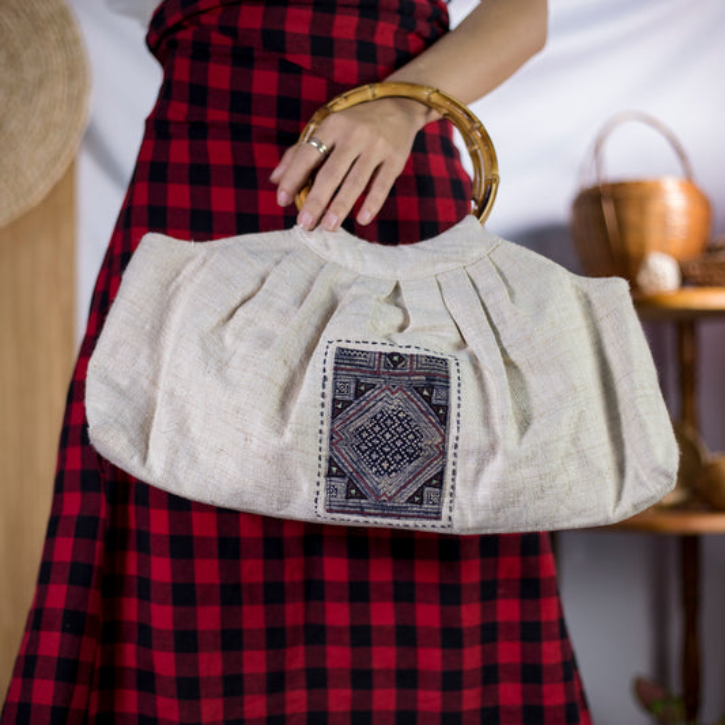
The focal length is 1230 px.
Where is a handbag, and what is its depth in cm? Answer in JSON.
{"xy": [384, 377], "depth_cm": 92.4}
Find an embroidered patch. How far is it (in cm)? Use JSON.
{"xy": [388, 434], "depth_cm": 92.0}
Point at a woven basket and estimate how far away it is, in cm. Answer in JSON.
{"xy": [638, 214], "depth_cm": 183.0}
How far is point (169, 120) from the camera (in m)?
1.10
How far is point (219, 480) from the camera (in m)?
0.91
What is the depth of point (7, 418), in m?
1.83
